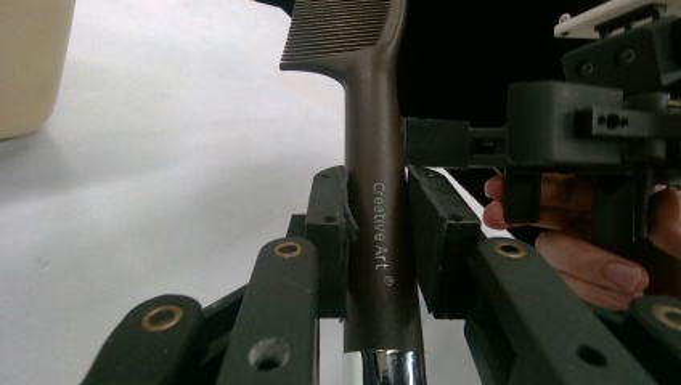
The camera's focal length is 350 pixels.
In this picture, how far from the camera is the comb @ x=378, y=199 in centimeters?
9.3 centimeters.
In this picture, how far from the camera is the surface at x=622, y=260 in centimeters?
15.6 centimeters.
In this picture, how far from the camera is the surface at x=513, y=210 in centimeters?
18.4 centimeters.
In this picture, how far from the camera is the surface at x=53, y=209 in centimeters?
14.9 centimeters.
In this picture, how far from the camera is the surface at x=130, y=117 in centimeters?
20.7 centimeters.
